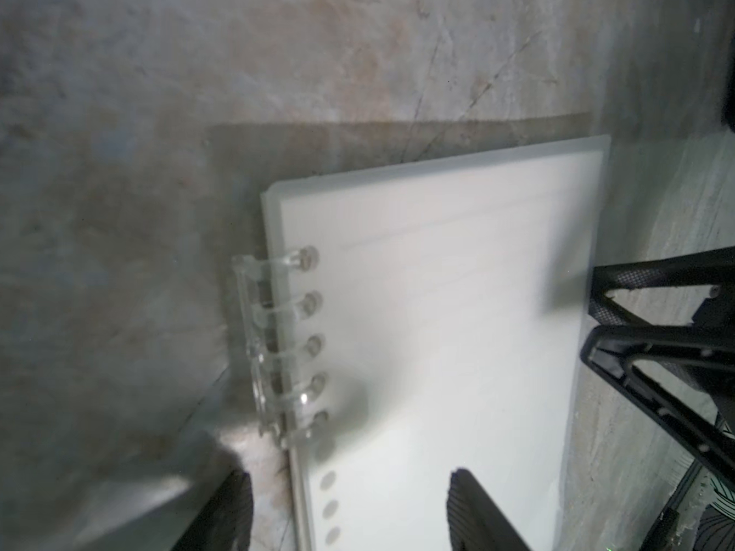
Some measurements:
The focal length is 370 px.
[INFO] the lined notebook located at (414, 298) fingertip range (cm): 5.0
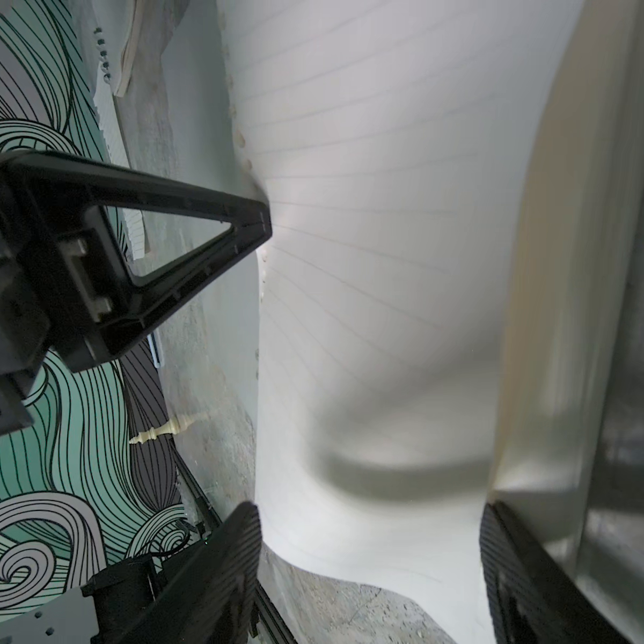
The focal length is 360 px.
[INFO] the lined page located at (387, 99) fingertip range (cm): 10.1
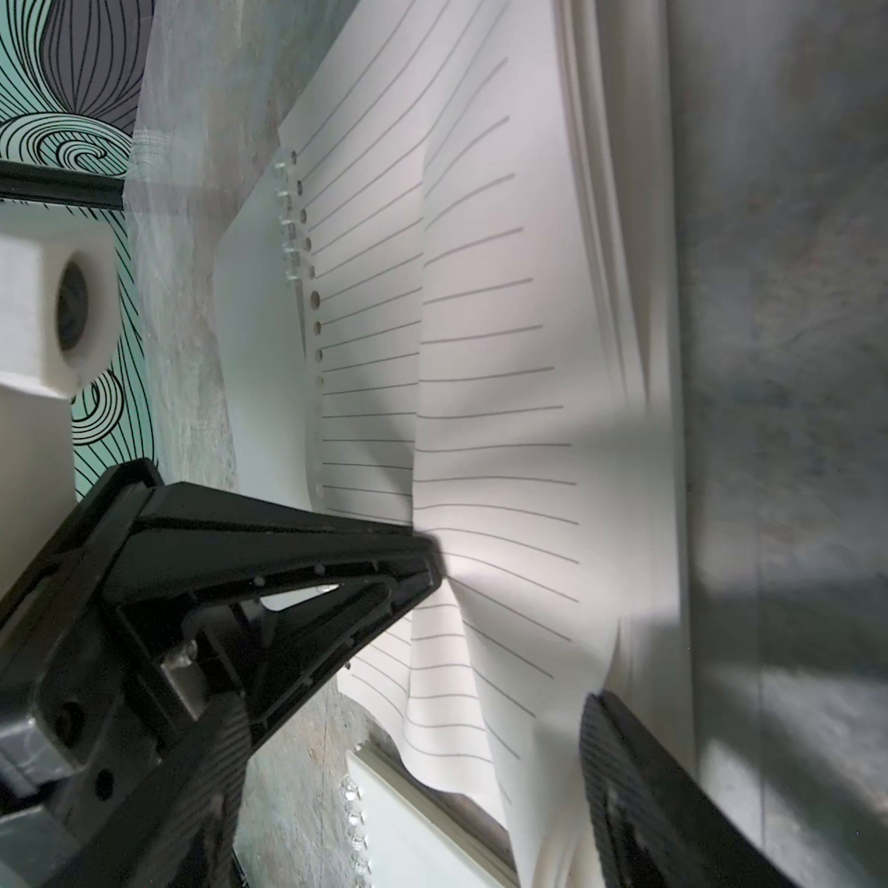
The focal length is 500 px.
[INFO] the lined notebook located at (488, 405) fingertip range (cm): 6.8
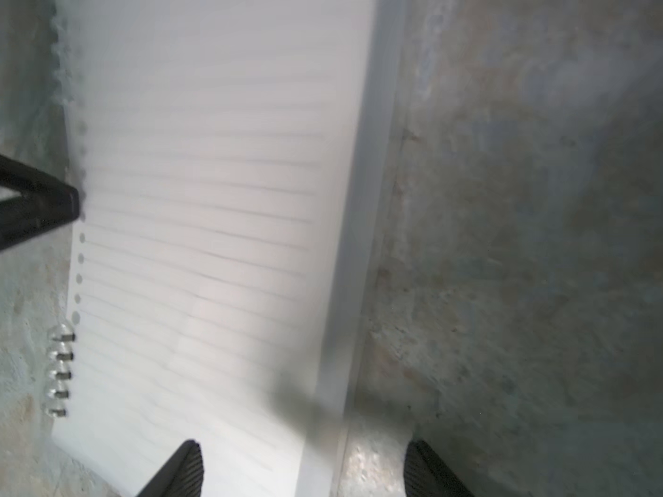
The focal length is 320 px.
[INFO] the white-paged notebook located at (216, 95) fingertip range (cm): 12.2
